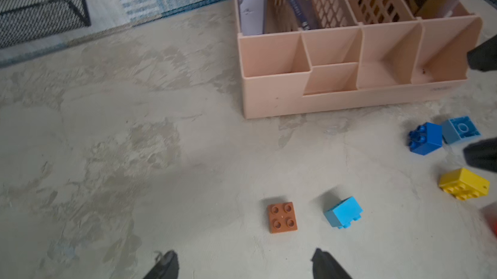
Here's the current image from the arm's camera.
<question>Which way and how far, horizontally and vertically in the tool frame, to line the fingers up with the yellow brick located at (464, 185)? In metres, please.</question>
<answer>0.262 m to the right / 0.062 m down</answer>
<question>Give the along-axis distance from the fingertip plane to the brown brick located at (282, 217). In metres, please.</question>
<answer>about 0.118 m</answer>
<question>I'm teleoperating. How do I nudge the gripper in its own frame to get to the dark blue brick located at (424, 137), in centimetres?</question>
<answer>23.5 cm to the right / 2.4 cm down / 18.4 cm forward</answer>
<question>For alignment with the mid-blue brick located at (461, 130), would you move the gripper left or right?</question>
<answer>right</answer>
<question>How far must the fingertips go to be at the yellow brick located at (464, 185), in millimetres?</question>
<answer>about 303 mm</answer>
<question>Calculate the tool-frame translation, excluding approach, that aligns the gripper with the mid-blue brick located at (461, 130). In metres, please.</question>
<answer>0.301 m to the right / 0.021 m down</answer>
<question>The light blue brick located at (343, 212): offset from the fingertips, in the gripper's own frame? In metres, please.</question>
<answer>0.109 m to the right / 0.080 m down / 0.114 m forward</answer>
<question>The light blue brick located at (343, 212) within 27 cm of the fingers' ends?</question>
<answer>yes</answer>
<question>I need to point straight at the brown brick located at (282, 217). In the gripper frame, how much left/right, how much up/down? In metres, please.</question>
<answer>0.039 m to the right / 0.092 m down</answer>
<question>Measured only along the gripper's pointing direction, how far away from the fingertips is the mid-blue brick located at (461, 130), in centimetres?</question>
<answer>about 20.3 cm</answer>
